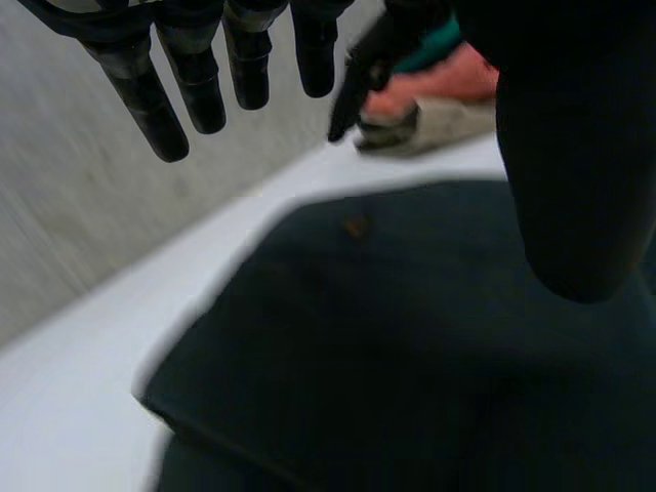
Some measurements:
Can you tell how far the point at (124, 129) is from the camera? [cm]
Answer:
61 cm
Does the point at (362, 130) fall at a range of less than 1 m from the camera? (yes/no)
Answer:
yes
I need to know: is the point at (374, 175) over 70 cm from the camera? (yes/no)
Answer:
no
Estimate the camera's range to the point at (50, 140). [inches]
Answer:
22 in
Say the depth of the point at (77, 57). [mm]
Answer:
566 mm
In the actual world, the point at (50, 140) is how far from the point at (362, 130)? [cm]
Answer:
44 cm
